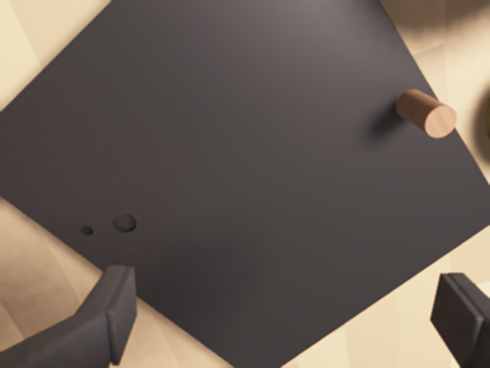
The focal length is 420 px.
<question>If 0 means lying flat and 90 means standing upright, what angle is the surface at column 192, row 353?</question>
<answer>0°</answer>
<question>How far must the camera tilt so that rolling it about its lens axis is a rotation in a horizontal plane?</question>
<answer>27°</answer>
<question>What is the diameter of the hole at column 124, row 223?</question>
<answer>1 cm</answer>
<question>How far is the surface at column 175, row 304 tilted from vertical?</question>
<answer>90°</answer>
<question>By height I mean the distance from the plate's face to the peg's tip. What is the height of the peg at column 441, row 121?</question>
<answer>3 cm</answer>
